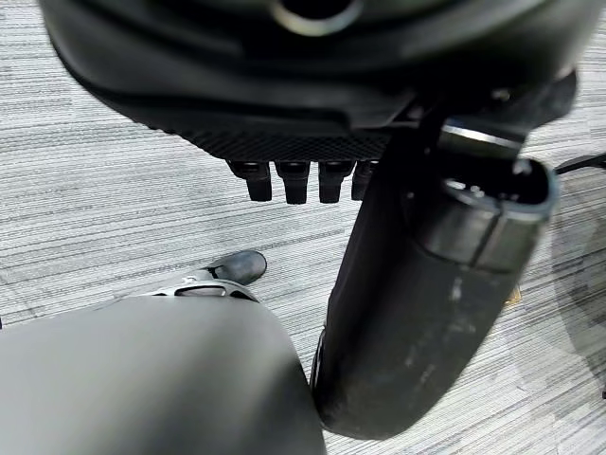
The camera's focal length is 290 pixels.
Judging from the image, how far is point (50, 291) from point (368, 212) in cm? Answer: 65.5 centimetres.
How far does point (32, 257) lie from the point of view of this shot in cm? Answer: 49.8 centimetres.
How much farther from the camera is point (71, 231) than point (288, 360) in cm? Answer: 39.7 centimetres.
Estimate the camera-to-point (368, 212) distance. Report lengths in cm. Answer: 6.2 centimetres.
